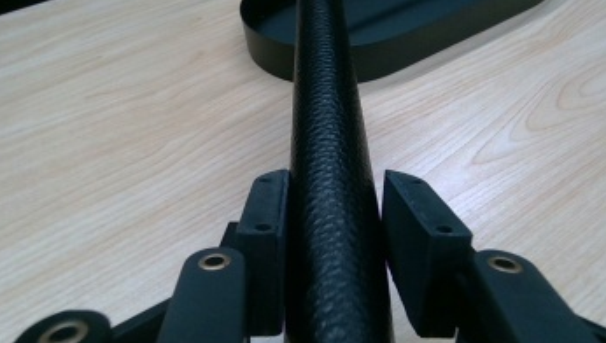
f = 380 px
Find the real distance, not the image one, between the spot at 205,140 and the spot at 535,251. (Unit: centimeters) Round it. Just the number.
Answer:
19
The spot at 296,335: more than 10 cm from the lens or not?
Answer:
No.
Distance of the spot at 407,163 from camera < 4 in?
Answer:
No.
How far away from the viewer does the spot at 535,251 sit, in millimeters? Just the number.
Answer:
173
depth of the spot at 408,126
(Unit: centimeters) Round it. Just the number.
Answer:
24
